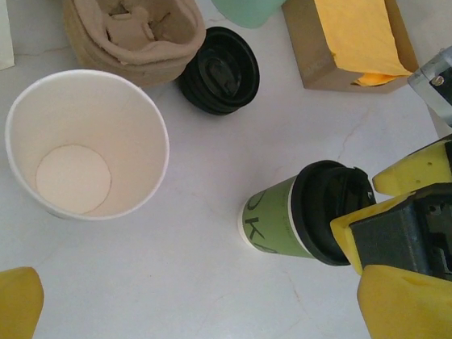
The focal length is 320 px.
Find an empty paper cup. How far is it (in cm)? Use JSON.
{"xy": [87, 143], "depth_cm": 28.1}
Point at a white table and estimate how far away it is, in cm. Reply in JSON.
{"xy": [178, 278], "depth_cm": 30.5}
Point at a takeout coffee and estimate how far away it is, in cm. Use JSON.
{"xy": [290, 215], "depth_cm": 24.6}
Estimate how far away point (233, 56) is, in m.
0.367
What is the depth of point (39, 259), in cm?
25.9
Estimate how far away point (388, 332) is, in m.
0.081
